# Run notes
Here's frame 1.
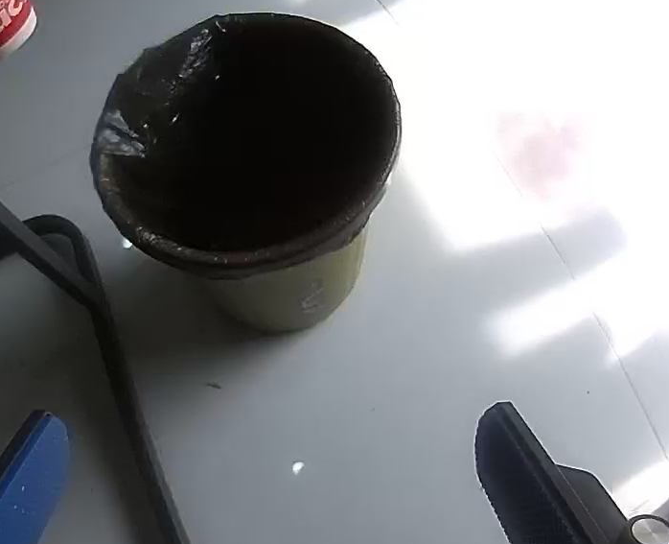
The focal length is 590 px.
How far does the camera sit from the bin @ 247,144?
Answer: 65.6 cm.
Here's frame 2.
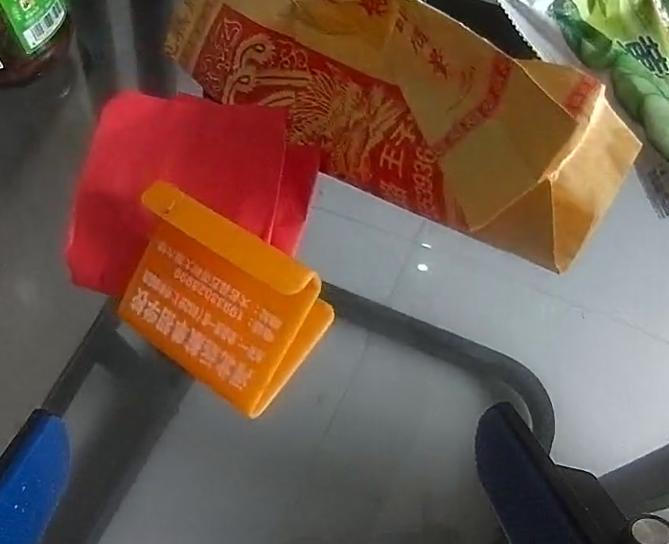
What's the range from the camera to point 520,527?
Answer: 10.0 cm.
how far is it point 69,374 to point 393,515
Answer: 35.6 cm.
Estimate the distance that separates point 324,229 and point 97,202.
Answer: 55.6 cm.
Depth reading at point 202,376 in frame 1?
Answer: 70.5 cm.
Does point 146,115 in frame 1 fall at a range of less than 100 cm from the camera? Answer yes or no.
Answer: Yes.
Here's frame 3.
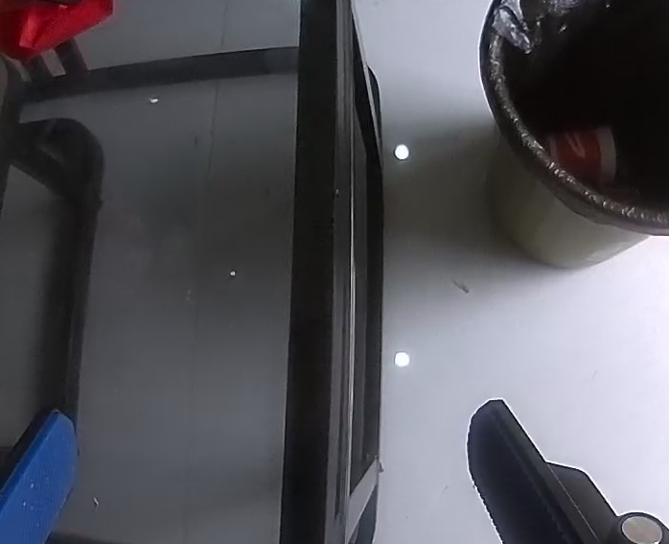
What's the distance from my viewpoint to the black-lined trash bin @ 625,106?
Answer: 60.3 cm.
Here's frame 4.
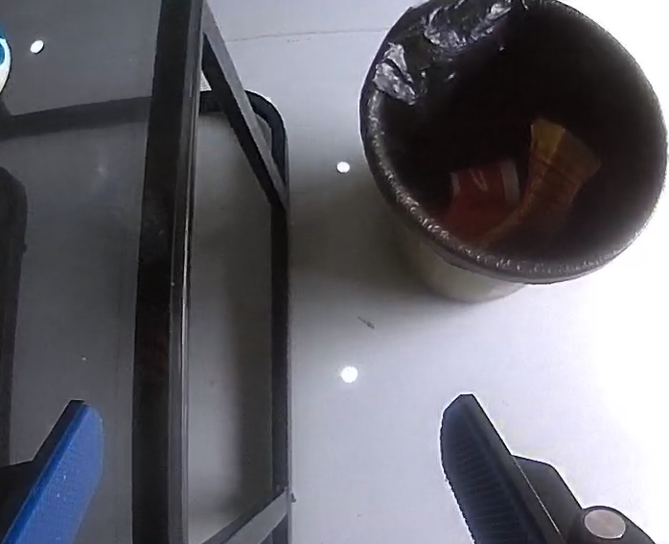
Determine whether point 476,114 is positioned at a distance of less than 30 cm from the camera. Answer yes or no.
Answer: No.
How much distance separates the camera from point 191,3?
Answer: 32.3 cm.
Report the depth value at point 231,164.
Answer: 78.1 cm.
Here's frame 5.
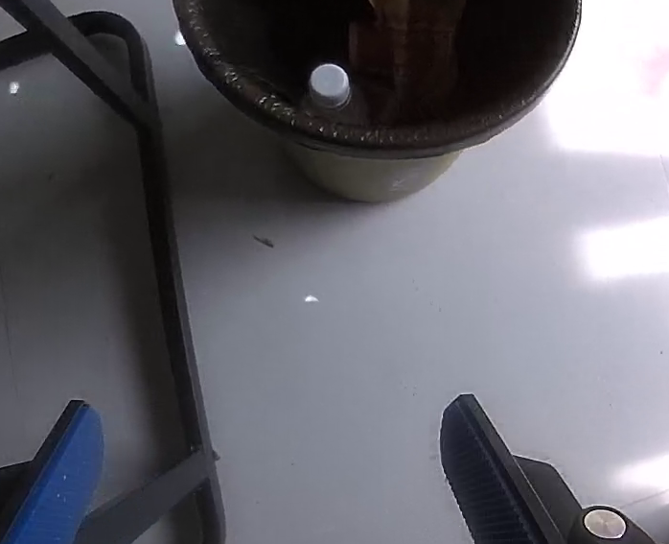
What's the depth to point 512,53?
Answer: 41.2 cm.
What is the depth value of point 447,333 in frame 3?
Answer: 68.3 cm.
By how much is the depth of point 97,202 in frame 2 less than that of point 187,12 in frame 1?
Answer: 76.0 cm.
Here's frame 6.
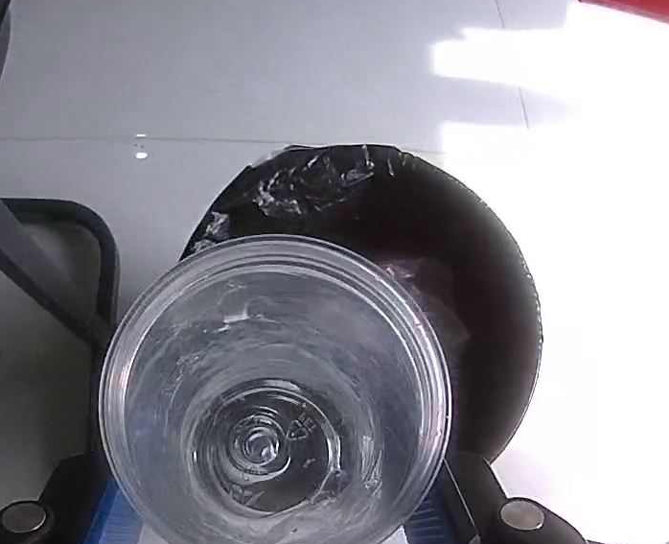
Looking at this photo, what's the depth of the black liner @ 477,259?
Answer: 47.2 cm.
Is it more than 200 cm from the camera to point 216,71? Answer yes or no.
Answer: No.
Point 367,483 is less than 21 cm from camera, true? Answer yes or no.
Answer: Yes.
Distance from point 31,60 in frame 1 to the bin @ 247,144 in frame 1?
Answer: 59.2 cm.
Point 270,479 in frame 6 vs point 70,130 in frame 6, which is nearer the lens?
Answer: Point 270,479 in frame 6.
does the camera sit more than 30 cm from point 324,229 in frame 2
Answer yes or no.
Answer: Yes.
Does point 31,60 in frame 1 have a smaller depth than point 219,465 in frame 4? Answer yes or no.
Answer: No.
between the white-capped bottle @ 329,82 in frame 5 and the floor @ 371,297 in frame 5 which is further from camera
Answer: The floor.
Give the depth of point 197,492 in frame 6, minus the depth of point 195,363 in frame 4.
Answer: -63.1 cm.
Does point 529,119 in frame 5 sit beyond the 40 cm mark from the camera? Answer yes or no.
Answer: Yes.
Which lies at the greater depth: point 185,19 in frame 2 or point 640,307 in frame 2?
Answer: Point 640,307 in frame 2.
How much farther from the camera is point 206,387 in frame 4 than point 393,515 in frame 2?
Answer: 13.8 cm.
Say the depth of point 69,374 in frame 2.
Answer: 41.0 cm.
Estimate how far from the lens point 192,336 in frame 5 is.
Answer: 60.6 cm.
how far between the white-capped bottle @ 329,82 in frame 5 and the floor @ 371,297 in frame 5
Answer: 25.2 cm.
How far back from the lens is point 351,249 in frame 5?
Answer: 61.5 cm.
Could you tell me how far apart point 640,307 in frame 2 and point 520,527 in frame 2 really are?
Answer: 67.9 cm.
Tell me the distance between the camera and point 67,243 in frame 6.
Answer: 67.4 cm.
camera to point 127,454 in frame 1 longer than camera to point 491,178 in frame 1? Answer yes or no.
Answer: No.
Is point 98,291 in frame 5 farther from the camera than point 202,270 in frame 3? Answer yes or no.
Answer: No.
